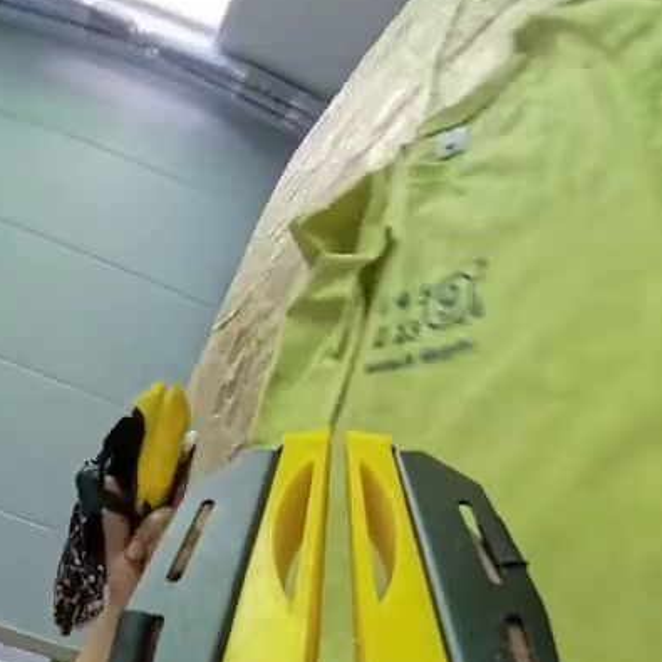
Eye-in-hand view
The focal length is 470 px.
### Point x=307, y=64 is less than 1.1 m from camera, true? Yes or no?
No

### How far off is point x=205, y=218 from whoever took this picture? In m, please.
2.341 m, roughly.

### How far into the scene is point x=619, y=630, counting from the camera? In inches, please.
Close to 4.8 in.

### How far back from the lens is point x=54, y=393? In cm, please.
Around 178.4 cm.

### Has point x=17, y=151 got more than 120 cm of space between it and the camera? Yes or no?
Yes

